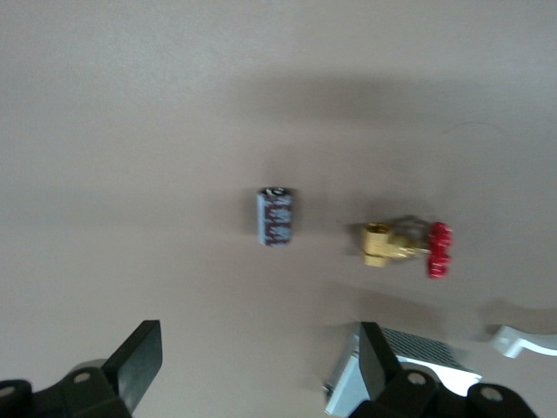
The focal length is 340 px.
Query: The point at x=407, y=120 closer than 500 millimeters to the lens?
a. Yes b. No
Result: a.
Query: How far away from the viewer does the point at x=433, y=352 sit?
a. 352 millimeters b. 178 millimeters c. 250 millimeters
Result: a.
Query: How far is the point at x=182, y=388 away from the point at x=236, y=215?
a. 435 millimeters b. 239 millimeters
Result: b.
